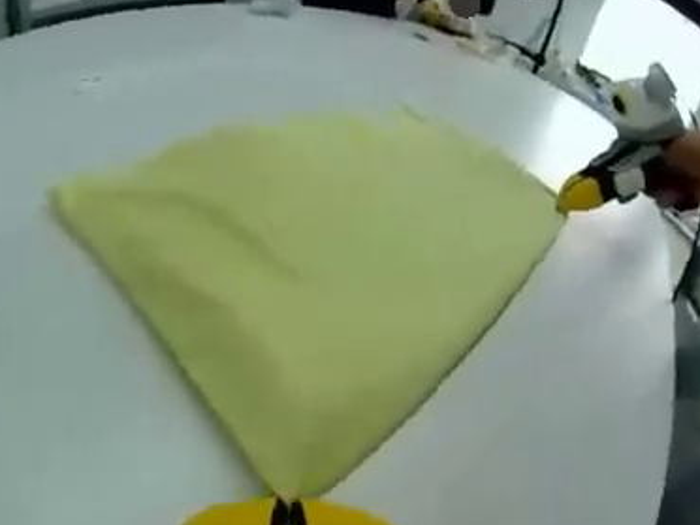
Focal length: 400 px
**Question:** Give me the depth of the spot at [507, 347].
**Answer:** about 0.195m

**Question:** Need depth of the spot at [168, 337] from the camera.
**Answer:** about 0.142m

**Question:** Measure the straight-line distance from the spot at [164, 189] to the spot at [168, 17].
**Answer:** about 0.728m

